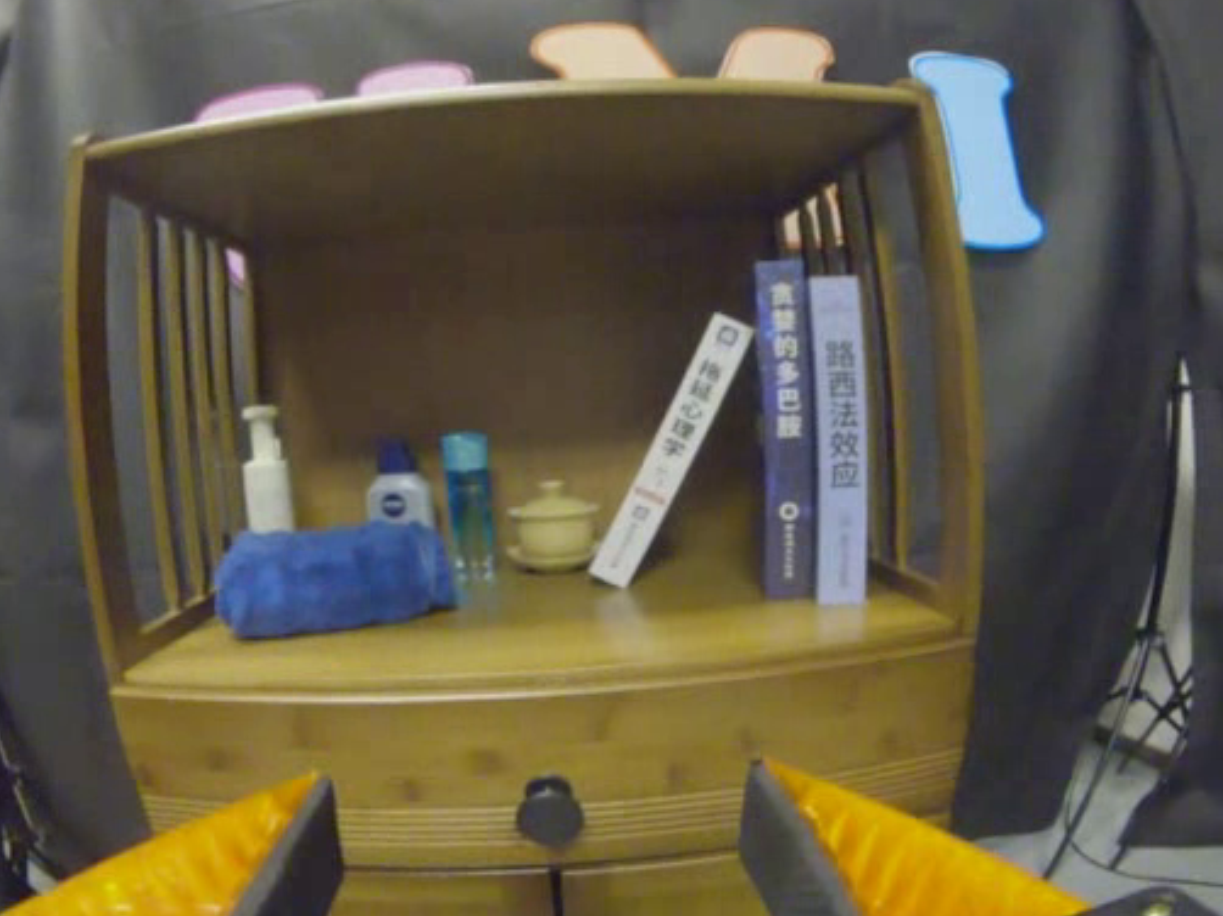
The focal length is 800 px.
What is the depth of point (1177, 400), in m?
0.908
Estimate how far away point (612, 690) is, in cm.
44.0
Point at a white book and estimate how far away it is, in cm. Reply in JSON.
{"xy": [727, 342], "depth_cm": 59.6}
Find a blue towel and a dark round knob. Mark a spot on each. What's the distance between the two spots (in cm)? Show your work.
Blue towel: pixel (337, 578), depth ≈ 54.3 cm
Dark round knob: pixel (554, 817), depth ≈ 41.6 cm
Gap in the image plane ≈ 20.6 cm
Depth gap = 54.3 - 41.6 = 12.7 cm
Distance = sqrt(gap in the image plane^2 + depth gap^2) = sqrt(20.6^2 + 12.7^2) = 24.2 cm
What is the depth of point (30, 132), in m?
0.701
